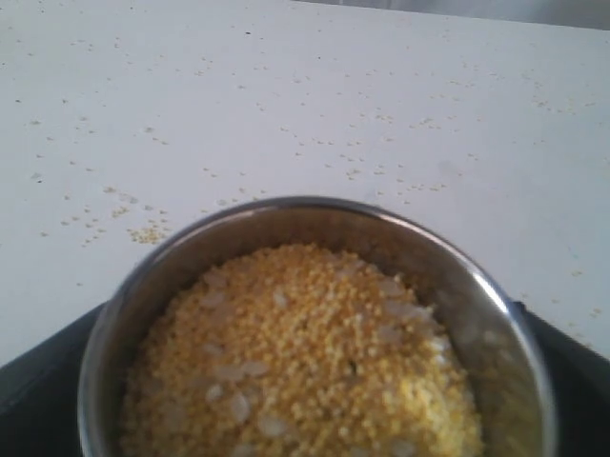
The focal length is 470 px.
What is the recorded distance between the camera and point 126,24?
365mm

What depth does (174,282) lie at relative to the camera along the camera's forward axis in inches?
3.48

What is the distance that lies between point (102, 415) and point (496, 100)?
0.968 feet

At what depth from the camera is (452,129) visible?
27.4 cm

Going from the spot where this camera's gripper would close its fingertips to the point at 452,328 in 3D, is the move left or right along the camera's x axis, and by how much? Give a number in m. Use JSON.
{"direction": "right", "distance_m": 0.027}

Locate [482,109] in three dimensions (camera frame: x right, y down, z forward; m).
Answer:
(0.111, -0.061, 0.294)

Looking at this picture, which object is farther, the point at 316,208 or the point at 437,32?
the point at 437,32

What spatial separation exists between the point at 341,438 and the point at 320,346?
0.048ft

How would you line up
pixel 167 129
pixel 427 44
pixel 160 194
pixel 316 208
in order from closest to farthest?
pixel 316 208, pixel 160 194, pixel 167 129, pixel 427 44

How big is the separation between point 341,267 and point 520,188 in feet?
0.573

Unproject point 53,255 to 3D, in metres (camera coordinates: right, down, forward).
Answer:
(-0.095, 0.018, 0.181)

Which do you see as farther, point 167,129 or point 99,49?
point 99,49

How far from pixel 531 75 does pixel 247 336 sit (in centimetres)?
32.8

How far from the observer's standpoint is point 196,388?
74 millimetres

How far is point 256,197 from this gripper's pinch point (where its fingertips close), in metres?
0.104

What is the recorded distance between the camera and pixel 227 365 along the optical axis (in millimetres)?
77

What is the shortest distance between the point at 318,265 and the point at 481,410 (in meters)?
0.040

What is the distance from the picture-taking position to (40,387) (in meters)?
0.080

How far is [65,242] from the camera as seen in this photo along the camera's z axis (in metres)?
0.187

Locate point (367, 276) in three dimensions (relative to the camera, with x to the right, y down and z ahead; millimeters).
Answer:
(13, 14, 96)

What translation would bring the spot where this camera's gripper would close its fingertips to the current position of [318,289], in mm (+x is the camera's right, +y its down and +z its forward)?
(1, -16, -30)

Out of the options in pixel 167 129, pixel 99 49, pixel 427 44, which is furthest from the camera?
pixel 427 44

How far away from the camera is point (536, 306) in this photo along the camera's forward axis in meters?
0.182

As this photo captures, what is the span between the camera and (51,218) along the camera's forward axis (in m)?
0.196

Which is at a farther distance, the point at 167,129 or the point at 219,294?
the point at 167,129

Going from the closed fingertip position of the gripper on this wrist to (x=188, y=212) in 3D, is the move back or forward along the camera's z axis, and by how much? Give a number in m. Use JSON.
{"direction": "forward", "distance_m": 0.085}

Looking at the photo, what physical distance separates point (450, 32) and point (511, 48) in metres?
0.049
